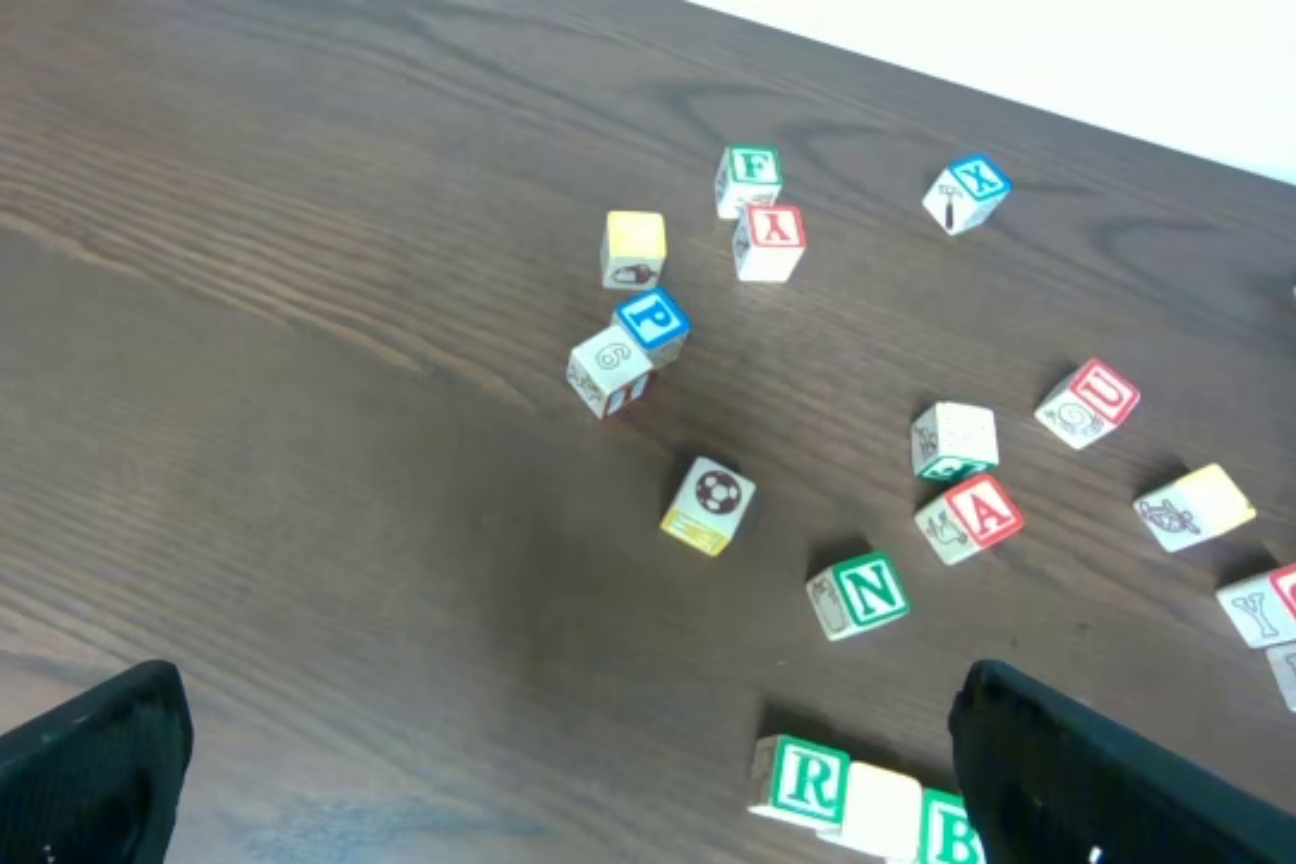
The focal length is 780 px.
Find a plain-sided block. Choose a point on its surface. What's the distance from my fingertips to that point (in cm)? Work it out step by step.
Where the fingertips would meet: pixel (557, 708), depth ≈ 9.5 cm
Plain-sided block: pixel (1196, 507), depth ≈ 37.7 cm
Ahead = object depth - fingertip depth = 37.7 - 9.5 = 28.2 cm
Right of the fingertips ≈ 31.0 cm
Down from the fingertips ≈ 0.3 cm
Total distance = sqrt(ahead^2 + right^2 + down^2) = sqrt(28.2^2 + 31.0^2 + 0.3^2) = 41.9 cm
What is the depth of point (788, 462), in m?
0.401
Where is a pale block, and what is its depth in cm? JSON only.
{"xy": [951, 430], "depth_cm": 38.2}
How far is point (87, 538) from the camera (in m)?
0.353
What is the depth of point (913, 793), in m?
0.309
